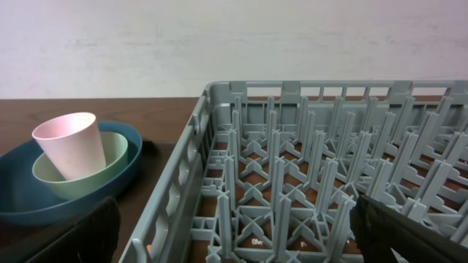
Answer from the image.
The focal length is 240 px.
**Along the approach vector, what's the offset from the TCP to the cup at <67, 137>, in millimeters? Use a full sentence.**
Along the gripper's pointing direction, the cup at <67, 137> lies ahead of the fingertips by 188 mm.

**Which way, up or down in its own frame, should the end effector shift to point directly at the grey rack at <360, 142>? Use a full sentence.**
To aim directly at the grey rack at <360, 142>, the end effector must shift, in its own frame, down.

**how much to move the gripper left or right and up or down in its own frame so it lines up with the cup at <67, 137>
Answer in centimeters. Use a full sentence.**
The sideways and vertical offset from the gripper's axis to the cup at <67, 137> is 20.5 cm to the left and 5.8 cm down.

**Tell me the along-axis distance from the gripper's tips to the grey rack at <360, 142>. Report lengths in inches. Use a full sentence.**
Ignoring sideways offset, the grey rack at <360, 142> is ahead of the fingertips along the tool axis by 7.2 in.

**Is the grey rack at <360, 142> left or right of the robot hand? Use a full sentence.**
For alignment with the grey rack at <360, 142>, the direction of travel is right.

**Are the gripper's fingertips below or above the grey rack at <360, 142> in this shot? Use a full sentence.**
In the shot, the gripper's fingertips are below the grey rack at <360, 142>.

